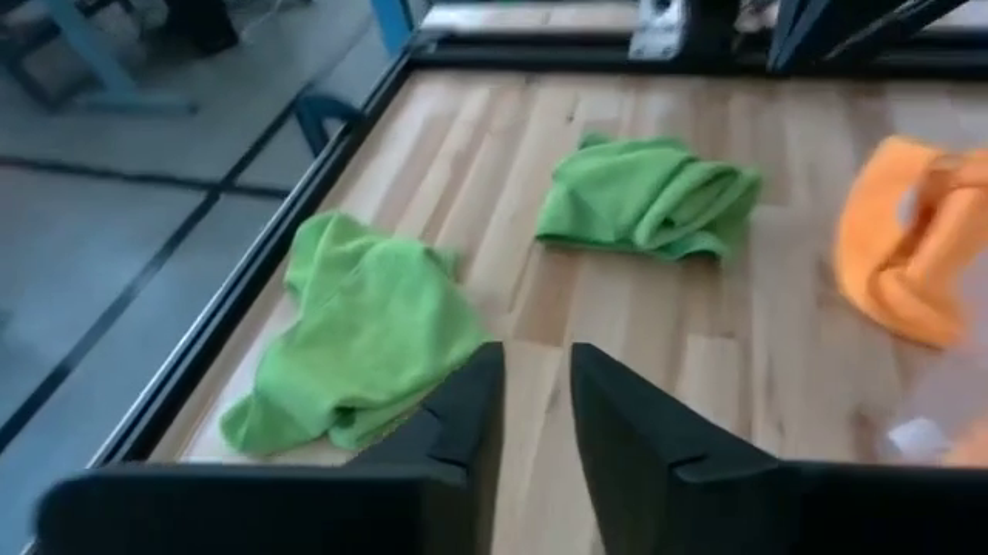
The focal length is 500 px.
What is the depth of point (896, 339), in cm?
34.1
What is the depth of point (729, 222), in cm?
40.3
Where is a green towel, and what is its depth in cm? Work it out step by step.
Location: (386, 332)
Edge pixels: (330, 437), (409, 241)
Apparent size = sqrt((409 - 330)^2 + (437 - 241)^2) = 211 px
Actual size: about 15.8 cm
Distance from the camera = focal length * actual size / apparent size = 500 * 15.8 / 211 = 37.4 cm
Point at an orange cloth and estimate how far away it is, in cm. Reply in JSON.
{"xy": [900, 259], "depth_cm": 35.7}
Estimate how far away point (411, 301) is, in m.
0.381
